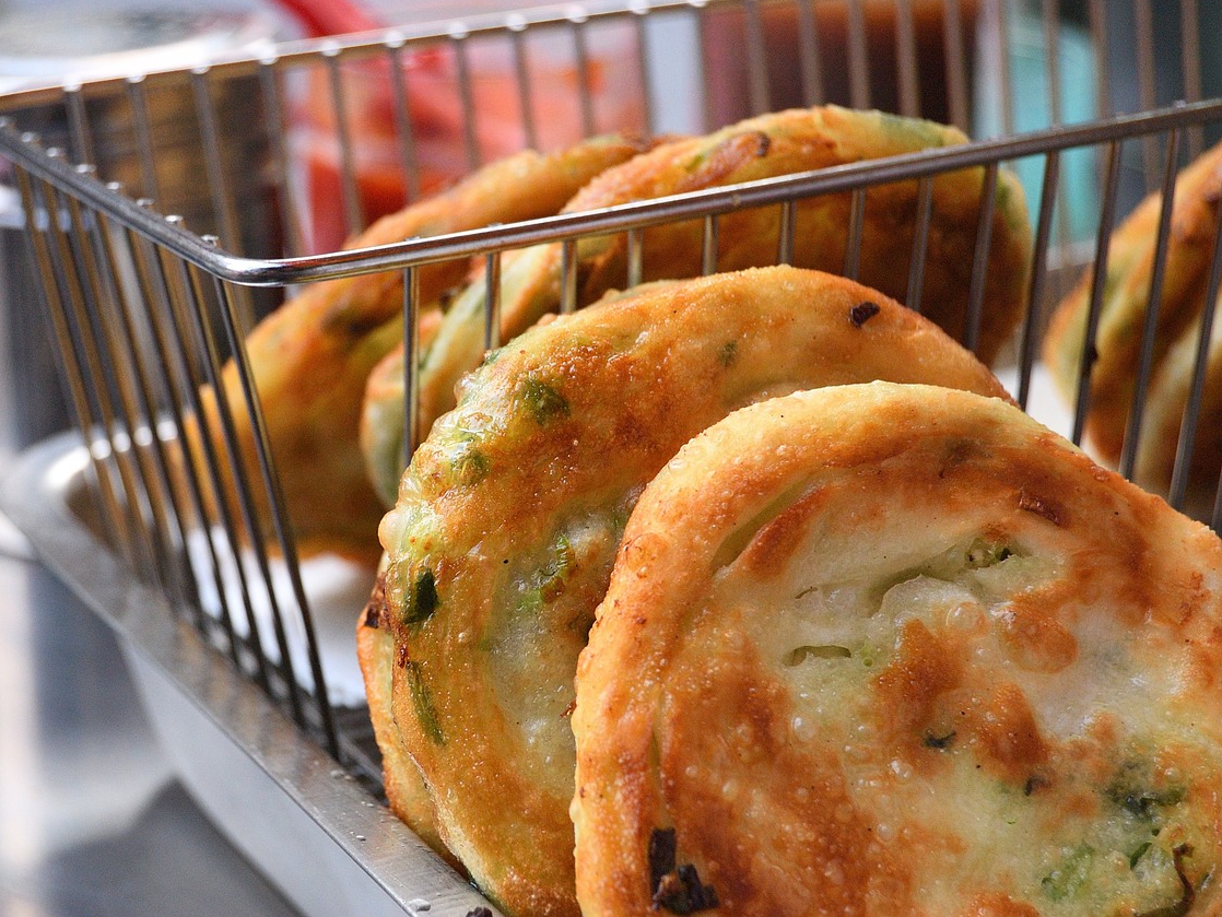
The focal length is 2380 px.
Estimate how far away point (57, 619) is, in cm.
50.5
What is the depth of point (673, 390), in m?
0.323
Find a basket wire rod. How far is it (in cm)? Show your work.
Pixel: (279, 535)
Opposite edges: (225, 282), (333, 756)
Apparent size = √((333 − 225)² + (756 − 282)²) = 486 px
Actual size ≈ 7.1 cm
Distance from the camera = focal length × actual size ÷ apparent size = 2380 × 7.1 ÷ 486 = 34.8 cm
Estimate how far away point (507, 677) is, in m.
0.320
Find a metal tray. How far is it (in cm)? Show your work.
Pixel: (234, 727)
Opposite edges: (12, 471), (461, 916)
Apparent size = √((461 − 12)² + (916 − 471)²) = 632 px
Actual size ≈ 9.8 cm
Distance from the camera = focal length × actual size ÷ apparent size = 2380 × 9.8 ÷ 632 = 36.9 cm
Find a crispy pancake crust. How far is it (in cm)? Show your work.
Pixel: (750, 240)
Opposite edges: (374, 375), (1012, 178)
Apparent size = √((1012 − 374)² + (375 − 178)²) = 668 px
Actual size ≈ 10.3 cm
Distance from the camera = focal length × actual size ÷ apparent size = 2380 × 10.3 ÷ 668 = 36.7 cm
